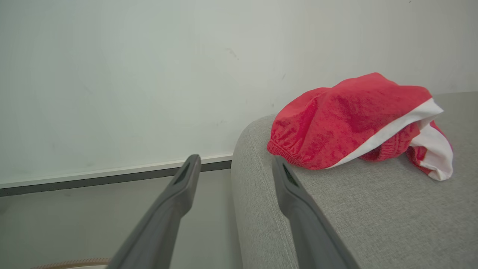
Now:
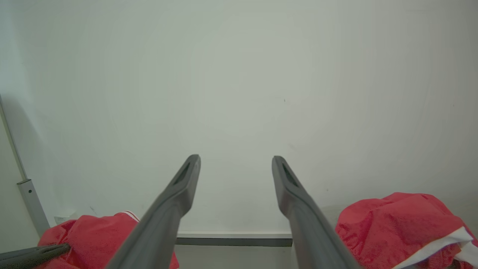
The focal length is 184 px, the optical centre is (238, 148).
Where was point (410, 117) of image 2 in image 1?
[363, 11]
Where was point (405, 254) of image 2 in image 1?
[354, 144]
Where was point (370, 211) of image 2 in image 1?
[314, 98]
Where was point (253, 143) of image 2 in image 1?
[177, 45]
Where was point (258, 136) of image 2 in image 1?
[183, 34]
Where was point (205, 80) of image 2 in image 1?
out of view
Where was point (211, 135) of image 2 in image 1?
[114, 32]
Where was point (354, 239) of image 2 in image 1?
[292, 135]
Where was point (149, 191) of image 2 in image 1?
[46, 124]
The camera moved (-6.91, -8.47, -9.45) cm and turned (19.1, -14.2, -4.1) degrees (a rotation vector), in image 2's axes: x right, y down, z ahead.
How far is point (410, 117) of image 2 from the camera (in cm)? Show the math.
Same point in image 1: (363, 11)
Lens distortion: too large to triangulate
Depth ≈ 57.5 cm
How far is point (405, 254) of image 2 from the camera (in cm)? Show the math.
Same point in image 1: (354, 144)
Lens distortion: too large to triangulate
Depth ≈ 24.4 cm
